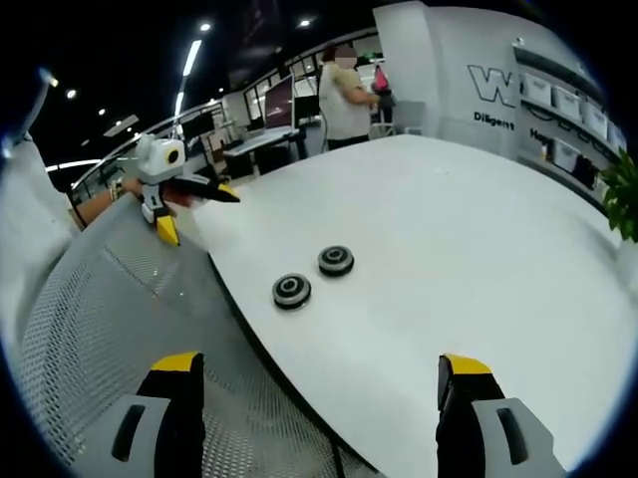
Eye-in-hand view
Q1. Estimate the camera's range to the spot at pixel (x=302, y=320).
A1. 21.3 cm

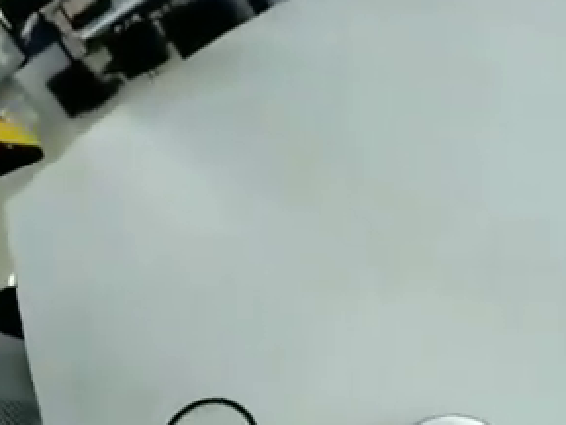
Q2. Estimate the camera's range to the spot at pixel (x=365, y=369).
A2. 14.6 cm

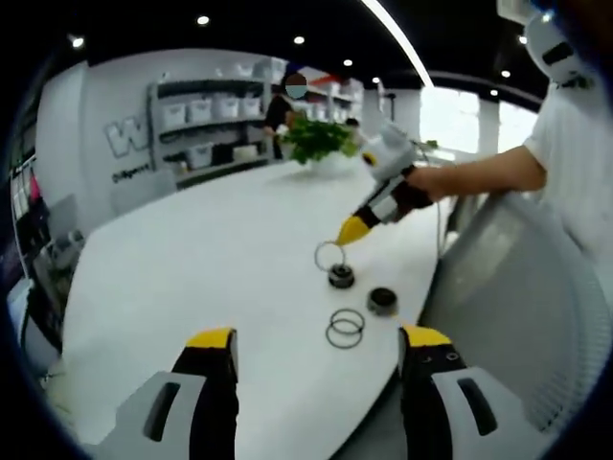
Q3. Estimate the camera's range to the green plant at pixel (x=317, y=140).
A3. 85.3 cm

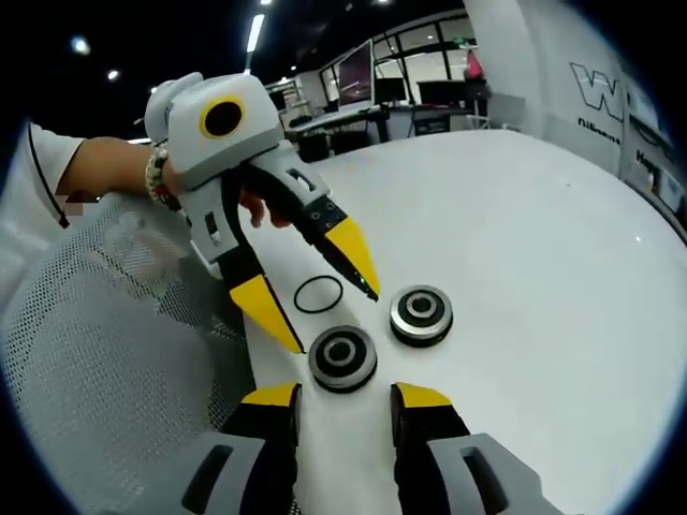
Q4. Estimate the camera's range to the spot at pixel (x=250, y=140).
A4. 11.6 cm

